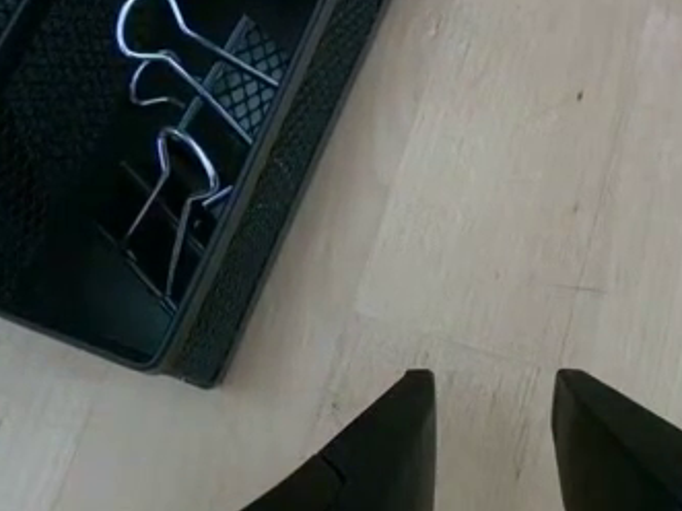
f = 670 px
<question>From where this photo was taken, how far away is the surface at column 246, row 196 (centimetres)? Number only.</question>
<answer>12.8</answer>
<question>What's the camera's distance to the surface at column 369, row 448 (centimetres)? Number only.</question>
<answer>7.4</answer>
<question>Estimate how far from the lens the surface at column 563, row 52 is. Use centimetres. Number only.</question>
<answer>15.9</answer>
<question>How far does the organizer at column 1, row 174 lie from the point of view of this shot (centimetres)? Number only.</question>
<answer>14.8</answer>
<question>Depth of the surface at column 569, row 357 from the viewer (centimetres)? Number only.</question>
<answer>13.9</answer>
